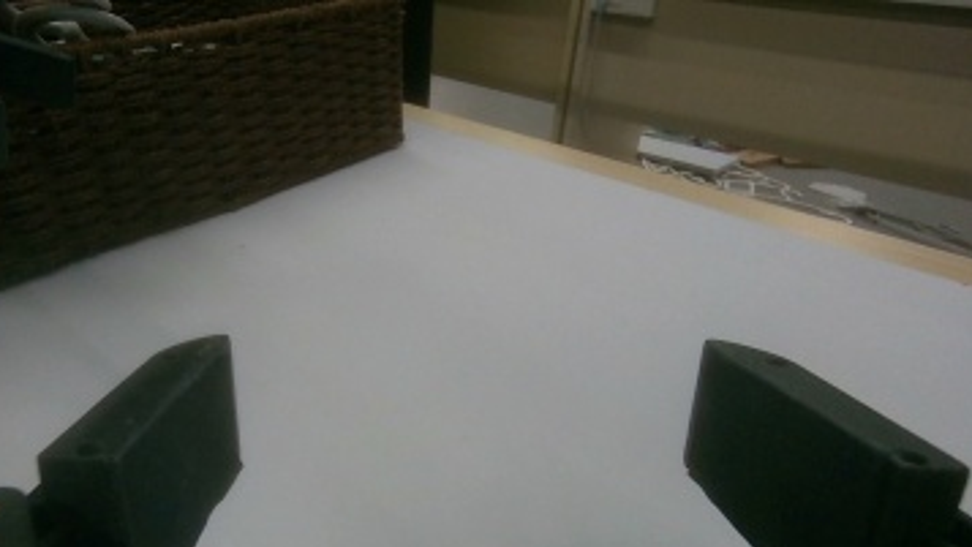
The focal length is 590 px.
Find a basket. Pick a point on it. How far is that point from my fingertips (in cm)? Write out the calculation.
Where the fingertips would meet: pixel (454, 360), depth ≈ 11.2 cm
Basket: pixel (238, 102), depth ≈ 40.1 cm
Forward = object depth − fingertip depth = 40.1 − 11.2 = 28.9 cm
Right of the fingertips ≈ -12.4 cm
Down from the fingertips ≈ -15.9 cm
Straight-line distance = √(forward² + right² + down²) = √(28.9² + (-12.4)² + (-15.9)²) = 35.2 cm
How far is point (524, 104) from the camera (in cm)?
187.9
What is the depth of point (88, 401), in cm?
27.1
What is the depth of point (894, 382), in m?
0.282
